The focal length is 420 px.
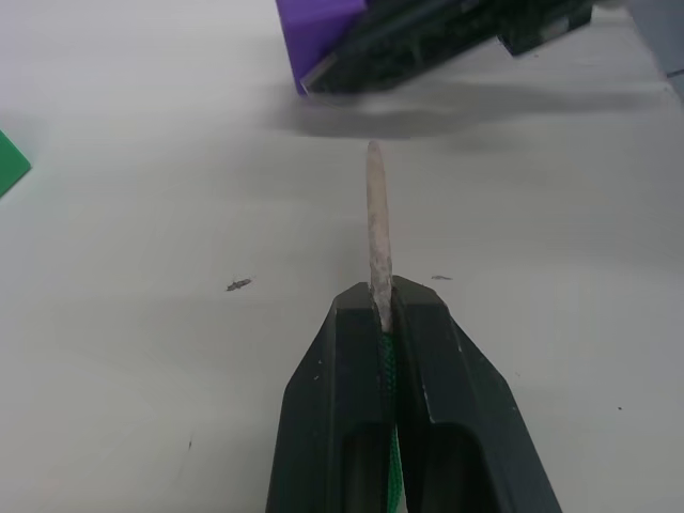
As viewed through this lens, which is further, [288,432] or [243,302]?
[243,302]

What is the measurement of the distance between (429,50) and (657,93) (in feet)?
0.364

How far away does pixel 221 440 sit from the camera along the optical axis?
0.103m

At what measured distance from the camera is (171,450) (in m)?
0.103

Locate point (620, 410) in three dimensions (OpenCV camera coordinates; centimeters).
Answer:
(6.9, 3.9, 10.4)

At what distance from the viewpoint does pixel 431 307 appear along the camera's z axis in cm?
7.6

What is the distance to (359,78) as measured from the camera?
5.91 inches

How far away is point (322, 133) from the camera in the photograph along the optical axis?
0.556 feet

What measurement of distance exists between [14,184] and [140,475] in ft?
0.448

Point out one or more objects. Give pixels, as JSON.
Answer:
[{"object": "lace", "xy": [374, 219]}]

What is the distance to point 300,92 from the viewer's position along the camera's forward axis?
0.528 ft

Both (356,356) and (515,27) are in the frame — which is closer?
(356,356)

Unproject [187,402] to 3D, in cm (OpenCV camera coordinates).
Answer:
(-4.1, 3.8, 11.0)

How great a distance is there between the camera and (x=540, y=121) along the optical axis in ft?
0.549

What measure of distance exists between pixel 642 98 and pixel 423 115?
9.4 centimetres

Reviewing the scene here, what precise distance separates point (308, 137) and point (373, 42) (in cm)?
4.7

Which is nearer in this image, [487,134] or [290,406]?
[290,406]

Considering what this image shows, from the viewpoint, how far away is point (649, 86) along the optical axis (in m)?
0.180
